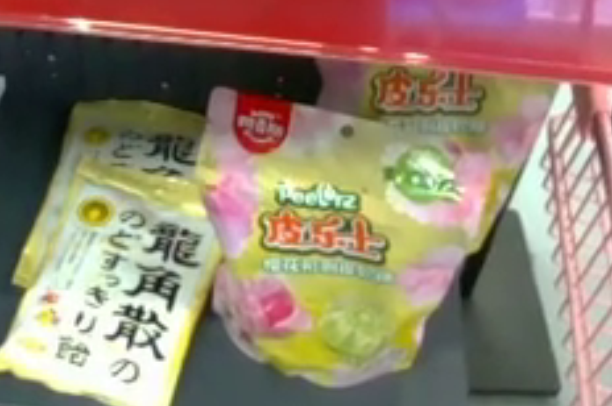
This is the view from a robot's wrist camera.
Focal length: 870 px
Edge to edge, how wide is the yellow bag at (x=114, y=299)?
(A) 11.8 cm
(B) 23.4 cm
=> (A)
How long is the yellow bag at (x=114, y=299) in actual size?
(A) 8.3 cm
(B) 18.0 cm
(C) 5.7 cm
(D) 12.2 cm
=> (B)
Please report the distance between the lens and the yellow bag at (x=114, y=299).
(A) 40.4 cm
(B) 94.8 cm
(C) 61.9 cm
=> (C)
